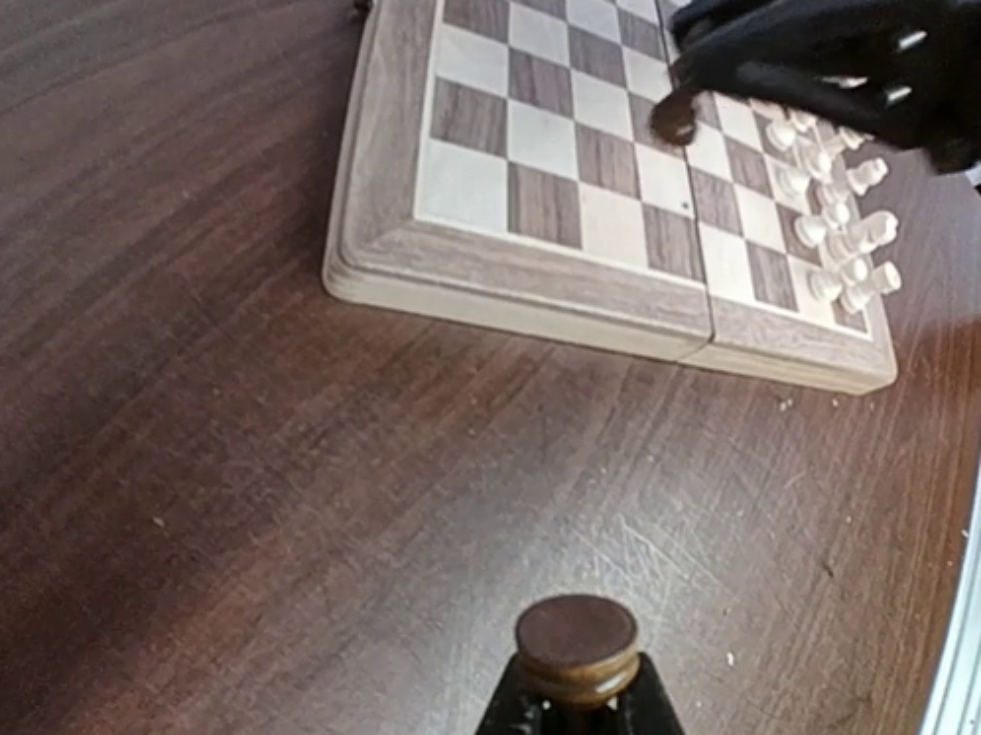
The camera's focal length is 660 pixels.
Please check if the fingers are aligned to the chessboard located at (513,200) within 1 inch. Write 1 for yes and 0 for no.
0

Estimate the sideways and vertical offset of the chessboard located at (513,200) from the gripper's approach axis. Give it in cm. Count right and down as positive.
(-2.4, -3.7)

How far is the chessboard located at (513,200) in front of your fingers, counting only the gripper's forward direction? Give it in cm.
16.2

